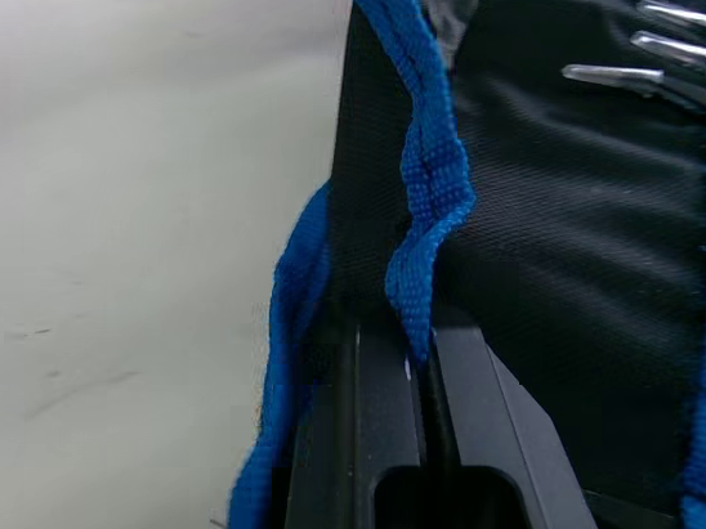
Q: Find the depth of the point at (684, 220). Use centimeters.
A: Somewhere near 11.1 centimeters.
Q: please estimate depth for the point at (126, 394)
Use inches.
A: 4.4 inches from the camera.
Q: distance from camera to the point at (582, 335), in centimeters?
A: 9.1 centimeters from the camera.
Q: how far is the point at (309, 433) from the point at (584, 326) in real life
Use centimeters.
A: I get 5.7 centimeters.
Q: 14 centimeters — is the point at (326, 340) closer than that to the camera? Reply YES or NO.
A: YES
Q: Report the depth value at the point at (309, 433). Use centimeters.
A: 6.2 centimeters from the camera.
